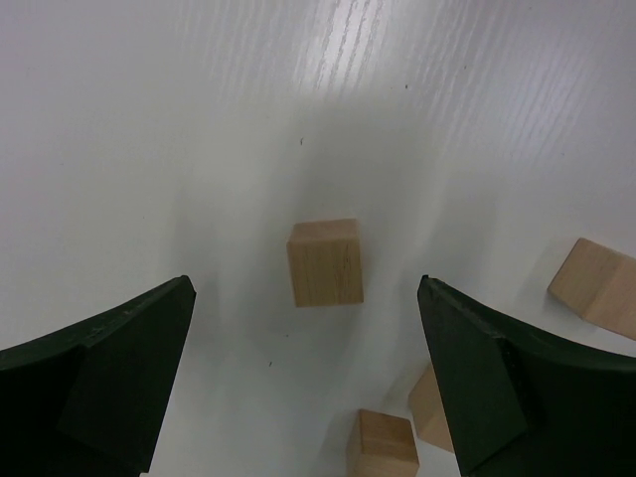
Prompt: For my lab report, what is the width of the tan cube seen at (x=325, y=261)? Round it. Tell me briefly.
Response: For the tan cube seen at (x=325, y=261), the width is 3 cm.

